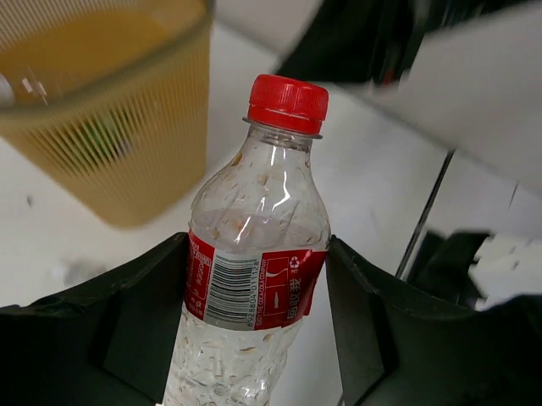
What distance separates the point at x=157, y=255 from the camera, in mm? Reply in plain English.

The camera sees the point at x=157, y=255 at a depth of 114mm.

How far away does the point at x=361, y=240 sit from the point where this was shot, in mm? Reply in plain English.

The point at x=361, y=240 has a depth from the camera of 557mm.

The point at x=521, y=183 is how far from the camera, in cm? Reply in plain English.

From the viewpoint of this photo, the point at x=521, y=183 is 63.6cm away.

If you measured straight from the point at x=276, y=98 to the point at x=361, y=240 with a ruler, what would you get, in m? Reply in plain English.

In the real scene, the point at x=276, y=98 and the point at x=361, y=240 are separated by 0.476m, point to point.

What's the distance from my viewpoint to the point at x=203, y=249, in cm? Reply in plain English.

The distance from the camera to the point at x=203, y=249 is 11.9cm.

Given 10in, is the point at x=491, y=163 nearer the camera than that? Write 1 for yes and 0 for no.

0

